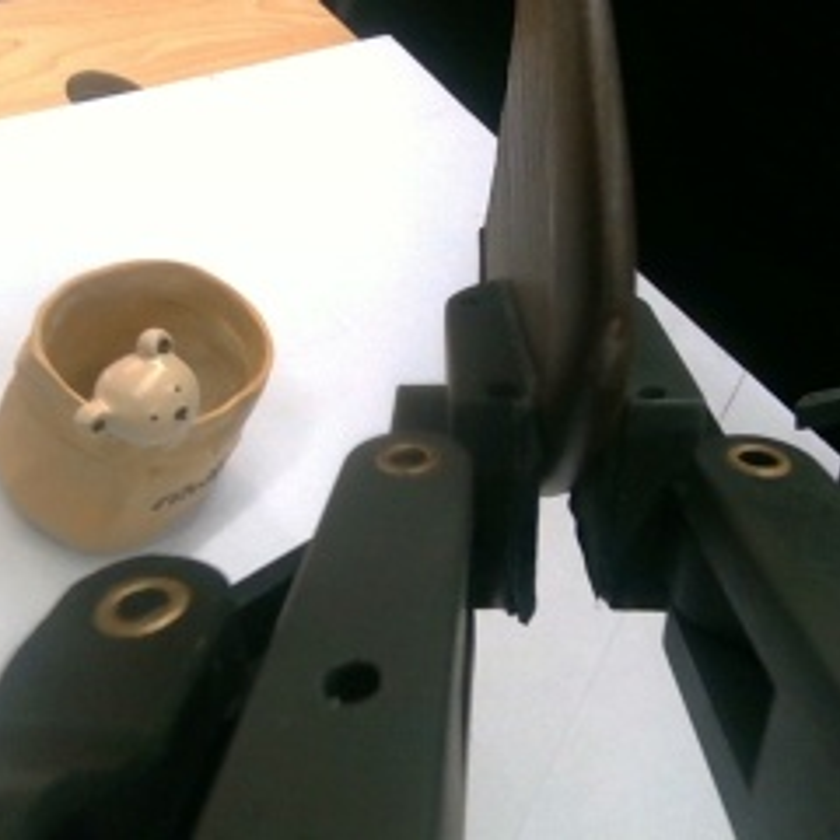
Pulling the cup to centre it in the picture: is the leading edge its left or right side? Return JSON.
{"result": "right"}

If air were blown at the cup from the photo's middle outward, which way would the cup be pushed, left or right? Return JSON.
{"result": "left"}

